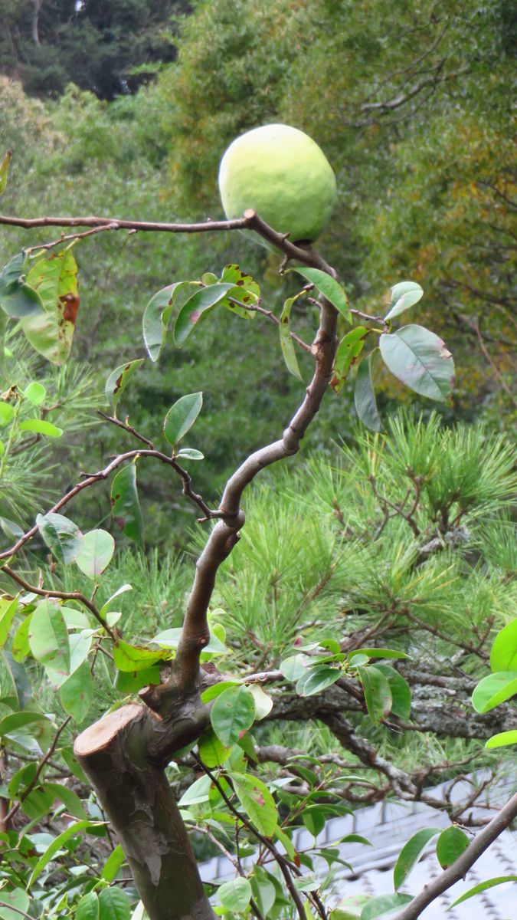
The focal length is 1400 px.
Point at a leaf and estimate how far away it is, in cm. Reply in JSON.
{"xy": [54, 307], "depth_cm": 112.2}
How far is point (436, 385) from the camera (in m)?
1.06
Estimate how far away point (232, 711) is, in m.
1.26
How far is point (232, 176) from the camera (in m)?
1.13
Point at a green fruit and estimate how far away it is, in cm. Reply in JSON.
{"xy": [279, 181], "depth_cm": 111.2}
